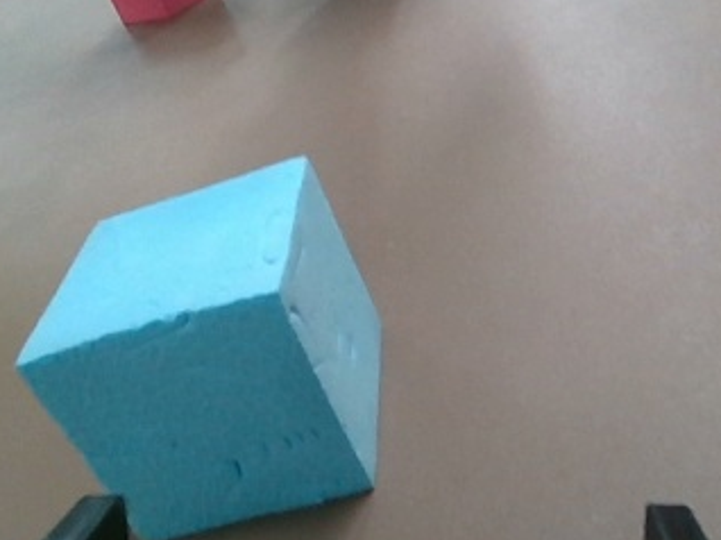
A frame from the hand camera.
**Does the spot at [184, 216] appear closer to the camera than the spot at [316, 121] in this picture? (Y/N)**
Y

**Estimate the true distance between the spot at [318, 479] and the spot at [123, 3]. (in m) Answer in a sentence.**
Measured in 3D, the distance from the spot at [318, 479] to the spot at [123, 3] is 0.615 meters.

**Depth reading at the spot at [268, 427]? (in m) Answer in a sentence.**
The spot at [268, 427] appears at a camera distance of 0.199 meters.

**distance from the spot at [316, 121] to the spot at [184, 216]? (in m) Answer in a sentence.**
Measured in 3D, the distance from the spot at [316, 121] to the spot at [184, 216] is 0.205 meters.

